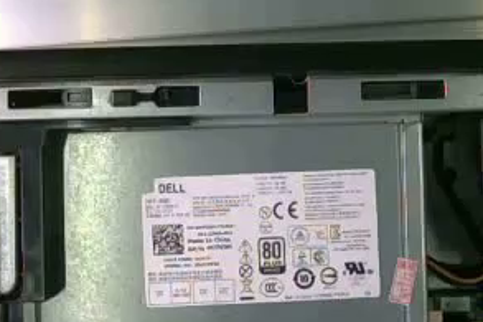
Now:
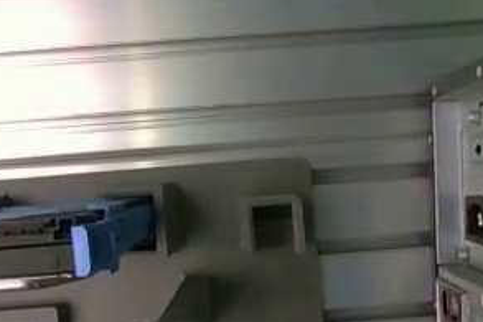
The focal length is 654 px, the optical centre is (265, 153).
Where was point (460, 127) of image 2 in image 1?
hidden
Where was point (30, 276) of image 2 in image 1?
out of view
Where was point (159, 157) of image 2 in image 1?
out of view
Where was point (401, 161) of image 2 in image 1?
hidden
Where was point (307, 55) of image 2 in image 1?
out of view
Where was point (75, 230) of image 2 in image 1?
out of view
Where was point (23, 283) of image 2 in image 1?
out of view
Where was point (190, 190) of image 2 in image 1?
out of view
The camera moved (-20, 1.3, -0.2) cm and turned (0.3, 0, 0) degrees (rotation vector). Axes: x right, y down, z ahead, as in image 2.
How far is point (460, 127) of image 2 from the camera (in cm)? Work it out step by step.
Match in image 1: hidden, so can't triangulate
Estimated depth ≈ 36.3 cm
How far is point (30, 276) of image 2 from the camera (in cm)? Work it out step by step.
Match in image 1: out of view, so can't triangulate
Estimated depth ≈ 21.7 cm
